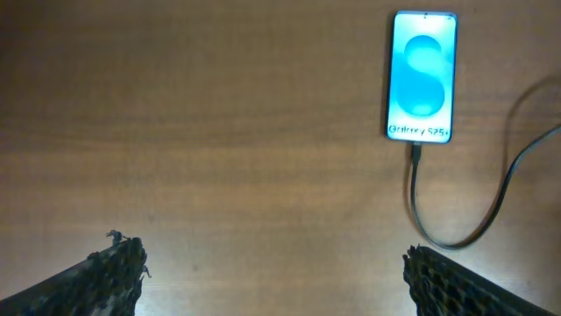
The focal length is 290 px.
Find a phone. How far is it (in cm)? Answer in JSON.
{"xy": [425, 30], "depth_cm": 34.2}
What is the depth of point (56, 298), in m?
0.060
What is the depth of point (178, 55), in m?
0.366
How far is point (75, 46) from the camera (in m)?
0.375
